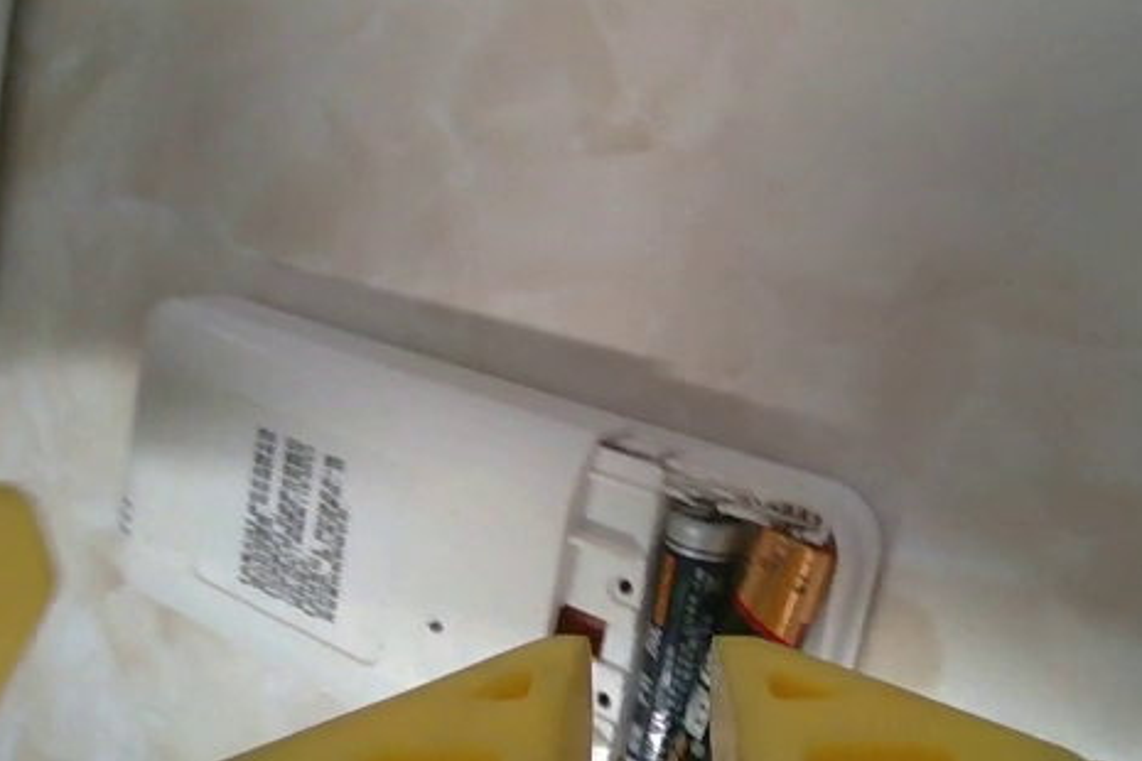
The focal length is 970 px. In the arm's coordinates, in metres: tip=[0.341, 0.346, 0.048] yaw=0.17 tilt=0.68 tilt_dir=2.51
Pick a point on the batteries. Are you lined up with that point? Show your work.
Batteries: pixel (691, 678)
Where the gripper would land if it went straight down: (761, 613)
Gap right in the image: about -0.010 m
Gap up in the image: about -0.009 m
Image right, in the arm's axes = (cos(yaw), sin(yaw)) = (cos(0.17), sin(0.17)) = (0.986, 0.169)
Image up, in the arm's axes = (-sin(yaw), cos(yaw)) = (-0.169, 0.986)
Move = gap right * image right + gap up * image up = -0.010 * (0.986, 0.169) + (-0.009) * (-0.169, 0.986) = (-0.008, -0.011) m
Goal = tip + move = (0.341, 0.346) + (-0.008, -0.011) = (0.333, 0.335) m
Distance to move = sqrt((-0.008)^2 + (-0.011)^2) = 0.014 m
Lined up (within 0.02 m)? 0.014 < 0.02, so yes
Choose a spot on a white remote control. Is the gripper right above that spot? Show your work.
White remote control: pixel (352, 482)
Where the gripper would land if it went straight down: (761, 613)
Gap right in the image: about -0.062 m
Gap up in the image: about 0.013 m
Image right, in the arm's axes = (cos(yaw), sin(yaw)) = (cos(0.17), sin(0.17)) = (0.986, 0.169)
Image up, in the arm's axes = (-sin(yaw), cos(yaw)) = (-0.169, 0.986)
Move = gap right * image right + gap up * image up = -0.062 * (0.986, 0.169) + 0.013 * (-0.169, 0.986) = (-0.063, 0.002) m
Goal = tip + move = (0.341, 0.346) + (-0.063, 0.002) = (0.278, 0.348) m
Distance to move = sqrt((-0.063)^2 + 0.002^2) = 0.063 m
Lined up (within 0.02 m)? 0.063 >= 0.02, so no
